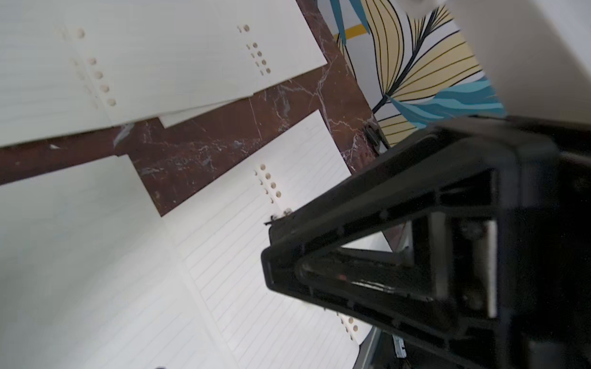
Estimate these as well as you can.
Operator: Can you tell how far the point at 180,212 is from the camera? (in metres) Leave out the unit.
Robot: 0.225
Operator: Which is closer to where the photo was taken from, the point at 193,317 or the point at 412,99?
Robot: point at 193,317
Operator: Give the depth of the point at 83,266 relative to the camera. (in metres) Leave out the unit.
Robot: 0.169
Operator: So how far away from us is the point at 106,12 in this picture? (in metres) Leave out the unit.
Robot: 0.229
Operator: When you look at this picture and think about how far things are from the camera, which would you say is nearer, the point at 406,29 or the point at 297,64?
Robot: point at 297,64
Operator: If I drew a straight line from the point at 193,317 to the point at 83,266, how long would it be? (in metres) Leave out the unit.
Robot: 0.075
Operator: Any idea how far the point at 106,12 is from the point at 297,64? (in metres) Leave out the unit.
Robot: 0.230
